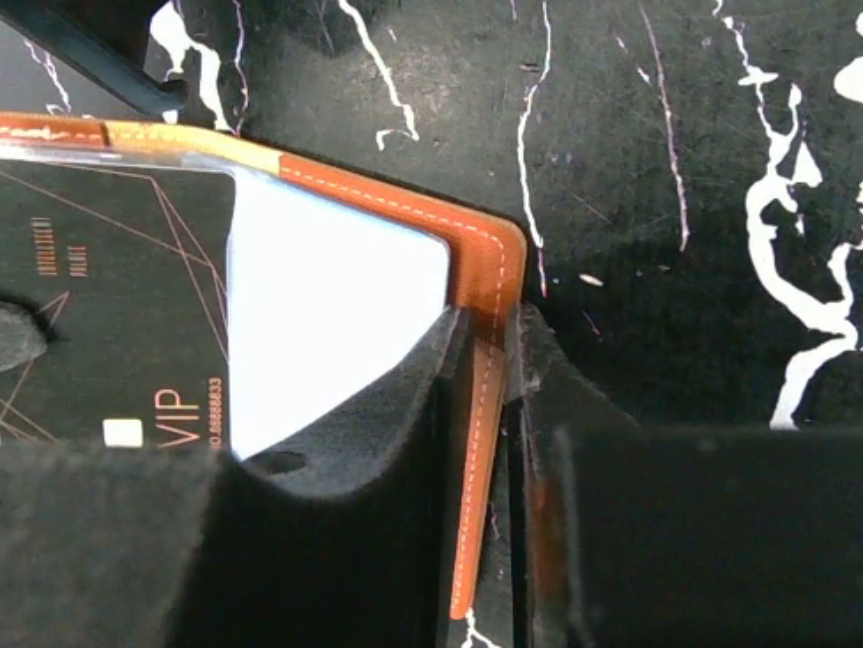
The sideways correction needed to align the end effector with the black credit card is 88 mm to the left.
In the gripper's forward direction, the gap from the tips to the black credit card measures 26 mm.
